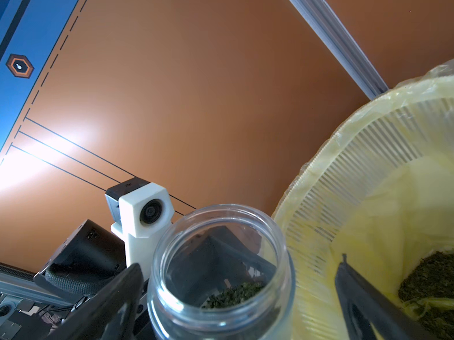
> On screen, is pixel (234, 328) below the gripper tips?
yes
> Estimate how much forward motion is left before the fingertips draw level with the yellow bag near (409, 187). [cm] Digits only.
16.7
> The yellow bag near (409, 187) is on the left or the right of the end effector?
right
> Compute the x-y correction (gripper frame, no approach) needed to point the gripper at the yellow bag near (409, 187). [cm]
right: 23.6, down: 6.2
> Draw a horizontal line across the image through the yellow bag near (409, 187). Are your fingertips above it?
no
